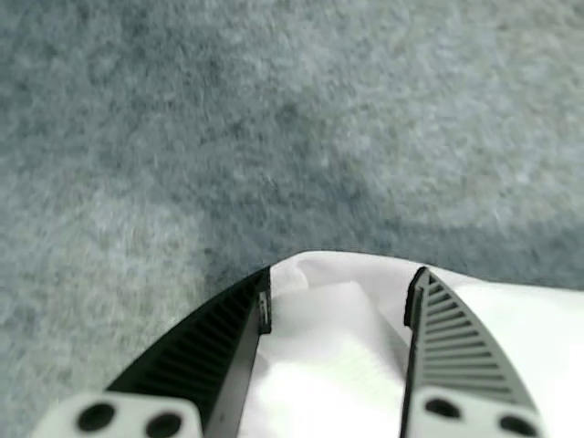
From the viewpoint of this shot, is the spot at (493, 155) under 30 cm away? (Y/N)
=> Y
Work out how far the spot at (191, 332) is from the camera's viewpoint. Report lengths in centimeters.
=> 9.7 cm
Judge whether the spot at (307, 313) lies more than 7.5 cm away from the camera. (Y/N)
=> Y
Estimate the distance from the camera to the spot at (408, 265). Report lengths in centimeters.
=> 14.2 cm
